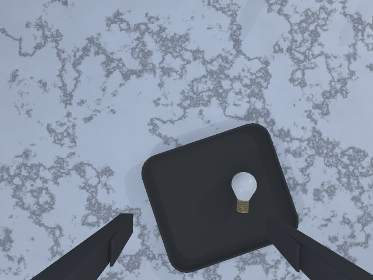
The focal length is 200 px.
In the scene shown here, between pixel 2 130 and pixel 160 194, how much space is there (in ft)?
0.602

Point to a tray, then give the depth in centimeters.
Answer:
[210, 200], 20.9 centimeters

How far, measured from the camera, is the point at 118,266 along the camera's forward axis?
0.687 ft

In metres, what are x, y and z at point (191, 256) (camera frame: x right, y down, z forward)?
(0.005, 0.122, 0.207)

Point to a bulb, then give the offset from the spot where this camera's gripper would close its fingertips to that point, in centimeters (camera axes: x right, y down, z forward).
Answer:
(243, 189), offset (4.6, -0.4, 6.8)

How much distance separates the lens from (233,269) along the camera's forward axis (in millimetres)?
211

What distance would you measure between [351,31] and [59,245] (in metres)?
0.393

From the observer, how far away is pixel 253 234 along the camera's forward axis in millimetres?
209

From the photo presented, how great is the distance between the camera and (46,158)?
211 mm

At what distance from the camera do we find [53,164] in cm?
21.1

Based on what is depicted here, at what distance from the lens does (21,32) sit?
21.4cm

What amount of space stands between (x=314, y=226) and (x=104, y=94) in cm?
26.8

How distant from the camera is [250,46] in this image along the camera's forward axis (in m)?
0.216

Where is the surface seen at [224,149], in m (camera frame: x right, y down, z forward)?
(0.040, 0.010, 0.210)

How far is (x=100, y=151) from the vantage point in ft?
0.695

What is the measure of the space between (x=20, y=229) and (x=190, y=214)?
0.592 ft
